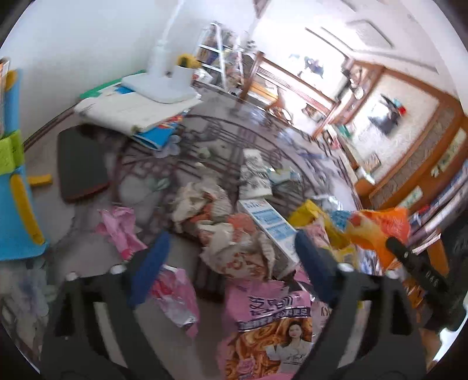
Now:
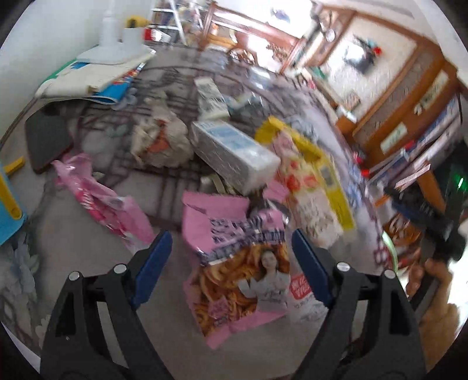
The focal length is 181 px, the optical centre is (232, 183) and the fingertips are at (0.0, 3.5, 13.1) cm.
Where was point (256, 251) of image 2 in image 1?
[285, 323]
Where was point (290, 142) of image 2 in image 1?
[323, 230]
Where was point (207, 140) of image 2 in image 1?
[252, 223]
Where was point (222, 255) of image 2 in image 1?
[257, 325]
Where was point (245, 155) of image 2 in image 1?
[286, 246]
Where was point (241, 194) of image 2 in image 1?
[277, 278]
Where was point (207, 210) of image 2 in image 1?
[248, 290]
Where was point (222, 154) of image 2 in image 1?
[265, 240]
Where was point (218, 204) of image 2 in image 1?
[258, 286]
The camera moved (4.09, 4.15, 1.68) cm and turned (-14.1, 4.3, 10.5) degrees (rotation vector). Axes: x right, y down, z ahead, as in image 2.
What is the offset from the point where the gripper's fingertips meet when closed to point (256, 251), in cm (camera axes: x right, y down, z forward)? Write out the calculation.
Same point in image 1: (285, 323)
Lens distortion: too large to triangulate
Depth by eye ≈ 12.4 cm
Right of the camera ≈ 1.7 cm
Down from the camera ≈ 5.0 cm
From the fingertips = (right, down, depth) − fingertips = (1.7, 5.0, 12.4) − (0.0, 3.5, 13.1) = (1.7, 1.5, -0.7) cm
Would the fingertips close on that exact spot? maybe
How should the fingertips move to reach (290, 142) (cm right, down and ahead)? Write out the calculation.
Same point in image 1: (323, 230)
Lens distortion: too large to triangulate
Depth by eye ≈ 24.0 cm
Right of the camera ≈ 8.1 cm
Down from the camera ≈ -5.8 cm
From the fingertips = (right, down, depth) − fingertips = (8.1, -5.8, 24.0) − (0.0, 3.5, 13.1) = (8.1, -9.3, 10.9) cm
Would the fingertips close on that exact spot? no
